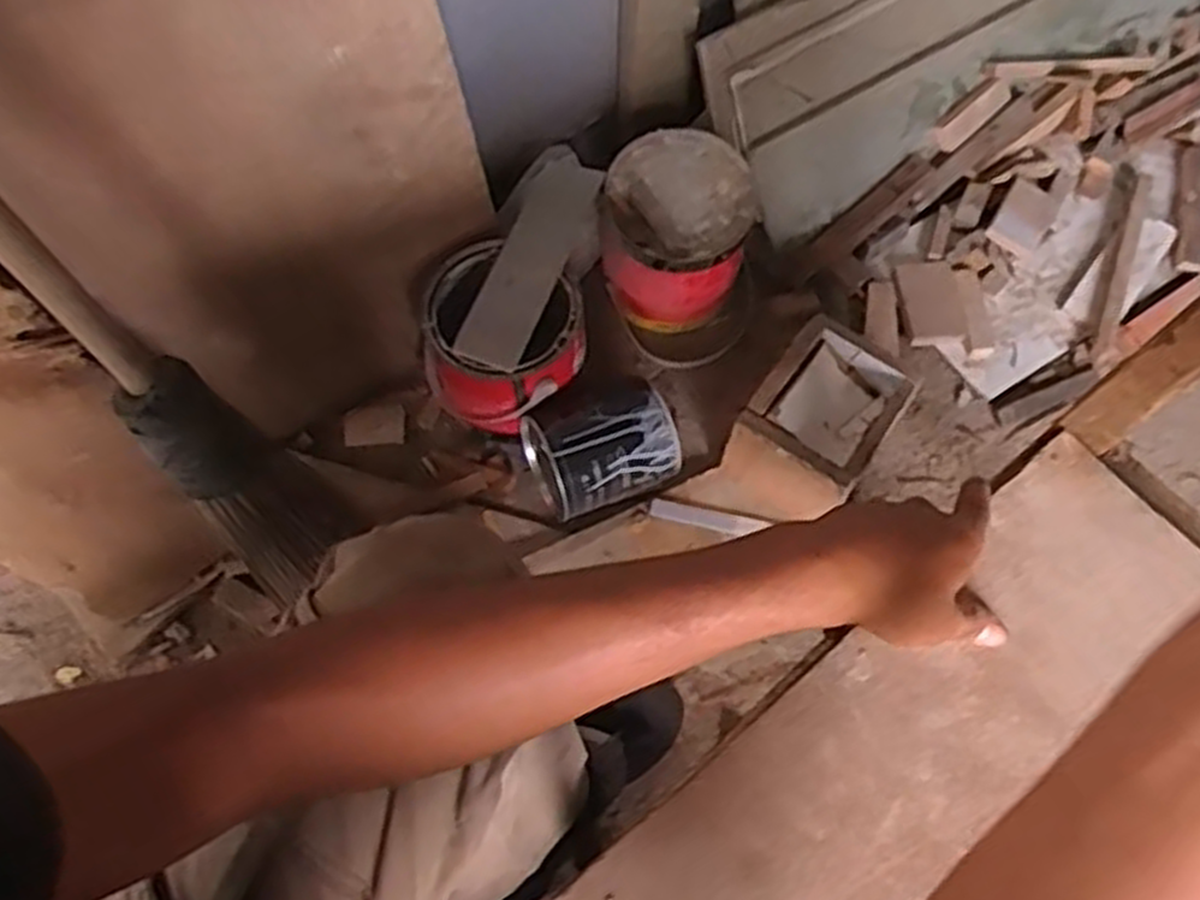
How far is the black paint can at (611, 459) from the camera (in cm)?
90.8
